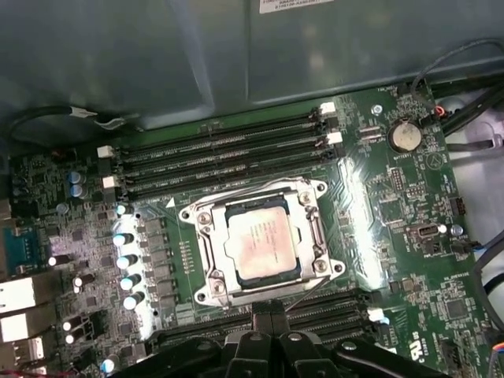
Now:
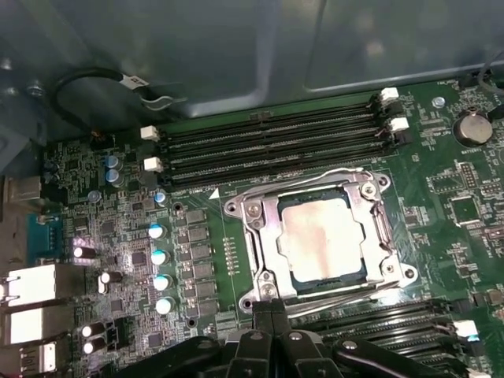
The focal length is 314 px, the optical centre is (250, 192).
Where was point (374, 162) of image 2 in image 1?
[314, 169]
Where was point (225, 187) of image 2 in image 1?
[180, 196]
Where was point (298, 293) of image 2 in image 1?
[243, 288]
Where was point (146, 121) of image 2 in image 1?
[104, 136]
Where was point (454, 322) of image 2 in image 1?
[368, 310]
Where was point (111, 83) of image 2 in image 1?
[62, 116]
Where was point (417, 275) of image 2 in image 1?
[345, 268]
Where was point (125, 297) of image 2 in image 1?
[98, 294]
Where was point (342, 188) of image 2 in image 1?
[282, 196]
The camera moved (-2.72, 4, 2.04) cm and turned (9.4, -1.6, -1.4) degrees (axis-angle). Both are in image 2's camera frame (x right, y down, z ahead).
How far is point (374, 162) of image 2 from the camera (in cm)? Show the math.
Match in image 1: (314, 169)
Lens distortion: small
With the camera's turn undone = (314, 169) rotated by (-9.4, 1.6, 1.4) degrees = (323, 222)
Shift in y = 222 - 162 = 60 px
Pixels from centre = 222 - 192 = 30 px
Depth = (focal length * move down - pixels from centre * move ahead) / shift = (314 * 4 - 30 * 2.04) / 60 = (1256 - 61.2) / 60 = 1194.8 / 60 = 19.9 cm
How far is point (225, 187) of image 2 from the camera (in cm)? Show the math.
Match in image 1: (180, 196)
Lens distortion: small
With the camera's turn undone = (180, 196) rotated by (-9.4, 1.6, 1.4) degrees = (187, 246)
Shift in y = 246 - 187 = 59 px
Pixels from centre = 246 - 192 = 54 px
Depth = (focal length * move down - pixels from centre * move ahead) / shift = (314 * 4 - 54 * 2.04) / 59 = (1256 - 110.16) / 59 = 1145.84 / 59 = 19.4 cm
